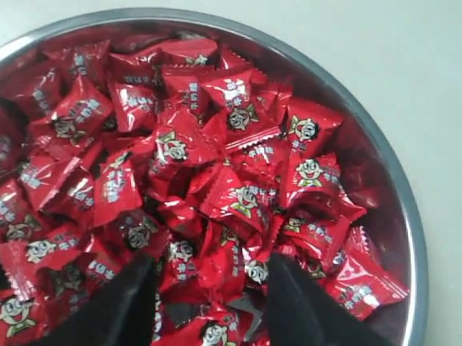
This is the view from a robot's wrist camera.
[request] Forward gap along the tool axis between gripper tips and the steel bowl seen at 376,184? In cm, please.
[reply] 8.7 centimeters.
[request] To center the gripper on the steel bowl seen at 376,184, go left or right?
[reply] Right.
